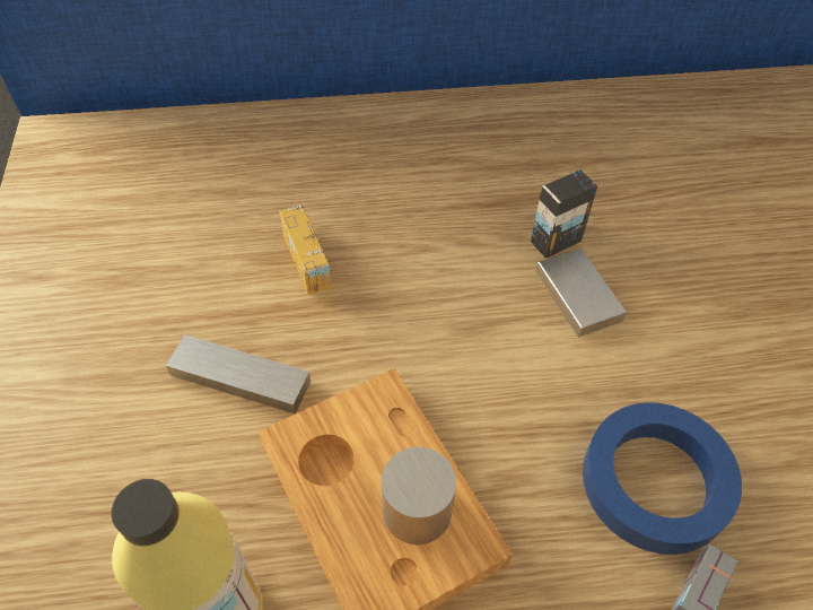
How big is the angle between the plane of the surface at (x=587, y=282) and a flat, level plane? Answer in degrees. 0 degrees
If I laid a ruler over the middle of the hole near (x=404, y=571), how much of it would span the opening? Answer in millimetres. 19mm
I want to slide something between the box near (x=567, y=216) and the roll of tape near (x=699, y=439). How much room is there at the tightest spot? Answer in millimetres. 176mm
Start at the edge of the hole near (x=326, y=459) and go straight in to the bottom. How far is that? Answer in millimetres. 17mm
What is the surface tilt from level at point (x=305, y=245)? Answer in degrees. 0 degrees
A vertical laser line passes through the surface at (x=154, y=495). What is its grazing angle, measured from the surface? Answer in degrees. 90 degrees
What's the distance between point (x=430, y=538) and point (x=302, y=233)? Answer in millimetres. 301mm
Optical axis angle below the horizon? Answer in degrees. 54 degrees
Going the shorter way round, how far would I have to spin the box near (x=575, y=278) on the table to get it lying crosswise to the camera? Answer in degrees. 68 degrees
